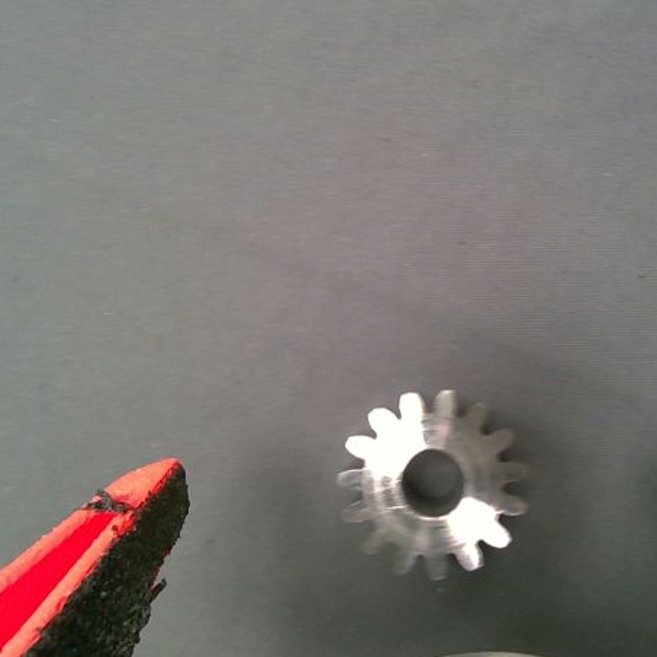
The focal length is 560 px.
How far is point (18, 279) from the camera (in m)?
0.151
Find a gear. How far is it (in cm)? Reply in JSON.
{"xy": [430, 482], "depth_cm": 13.8}
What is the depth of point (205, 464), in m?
0.145
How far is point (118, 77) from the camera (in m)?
0.156
